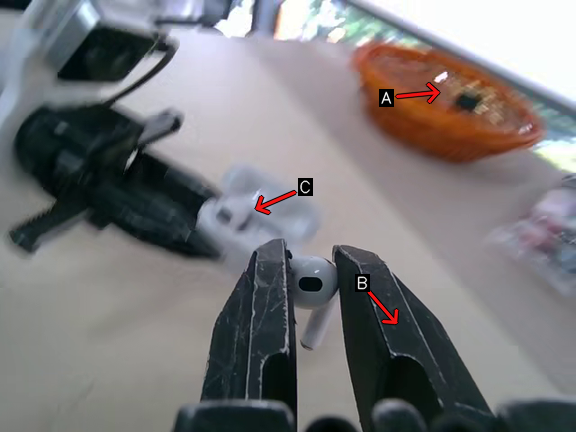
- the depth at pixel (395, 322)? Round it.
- ~6 cm
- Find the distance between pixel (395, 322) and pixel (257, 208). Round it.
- ~11 cm
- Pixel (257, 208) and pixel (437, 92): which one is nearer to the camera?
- Pixel (257, 208)
